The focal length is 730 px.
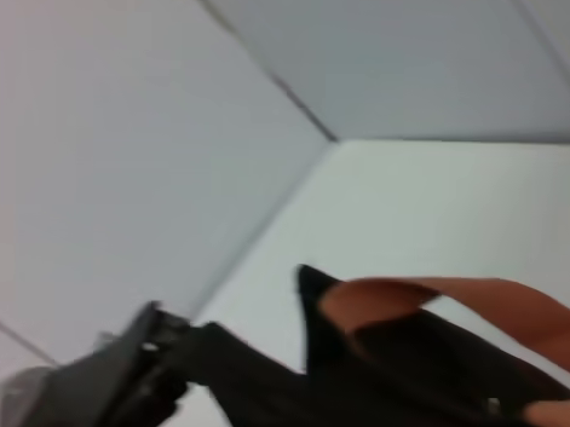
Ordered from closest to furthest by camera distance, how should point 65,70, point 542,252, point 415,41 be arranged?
point 542,252 → point 415,41 → point 65,70

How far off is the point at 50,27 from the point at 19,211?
7.43 inches

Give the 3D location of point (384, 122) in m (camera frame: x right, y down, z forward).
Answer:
(0.107, -0.098, 0.781)

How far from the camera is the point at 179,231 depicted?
0.855m

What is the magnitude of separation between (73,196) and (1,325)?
0.146m

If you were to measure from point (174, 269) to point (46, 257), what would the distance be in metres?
0.141

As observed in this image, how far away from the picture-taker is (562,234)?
1.717 feet

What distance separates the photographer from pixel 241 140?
2.904 feet

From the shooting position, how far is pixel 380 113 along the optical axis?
76.9 cm

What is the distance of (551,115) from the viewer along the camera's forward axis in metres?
0.584

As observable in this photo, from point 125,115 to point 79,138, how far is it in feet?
0.182

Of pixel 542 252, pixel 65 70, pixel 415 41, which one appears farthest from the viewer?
pixel 65 70

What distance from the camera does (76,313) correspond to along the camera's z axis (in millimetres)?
803

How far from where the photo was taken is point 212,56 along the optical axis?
0.856 m

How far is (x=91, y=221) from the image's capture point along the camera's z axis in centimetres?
80.3

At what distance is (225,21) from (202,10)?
0.029 metres

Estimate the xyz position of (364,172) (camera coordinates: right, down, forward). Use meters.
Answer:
(0.086, -0.045, 0.788)

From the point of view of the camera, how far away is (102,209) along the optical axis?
0.807m

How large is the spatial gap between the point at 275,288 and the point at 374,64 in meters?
0.247

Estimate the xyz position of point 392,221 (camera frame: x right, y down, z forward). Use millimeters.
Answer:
(101, 8, 685)

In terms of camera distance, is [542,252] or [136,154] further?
[136,154]

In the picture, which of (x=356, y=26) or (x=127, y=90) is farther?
(x=127, y=90)

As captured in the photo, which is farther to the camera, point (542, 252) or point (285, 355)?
point (285, 355)
